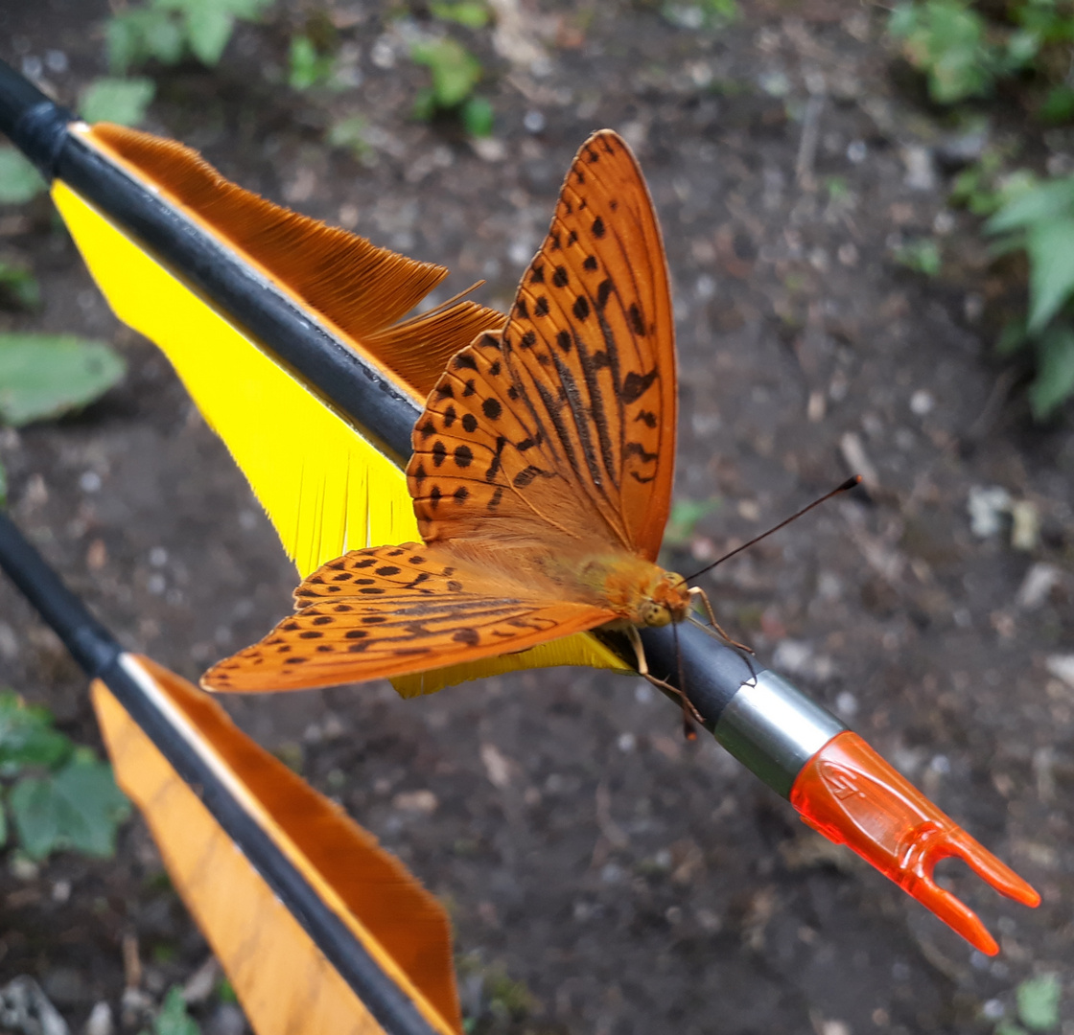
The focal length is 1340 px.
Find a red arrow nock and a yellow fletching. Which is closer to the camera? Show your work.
Red arrow nock: at (898, 831), depth ≈ 9.8 cm
Yellow fletching: at (279, 429), depth ≈ 13.1 cm
Depths: 9.8 < 13.1
Answer: red arrow nock
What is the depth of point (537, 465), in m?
0.133
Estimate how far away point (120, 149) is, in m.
0.135
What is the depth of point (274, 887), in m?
0.135
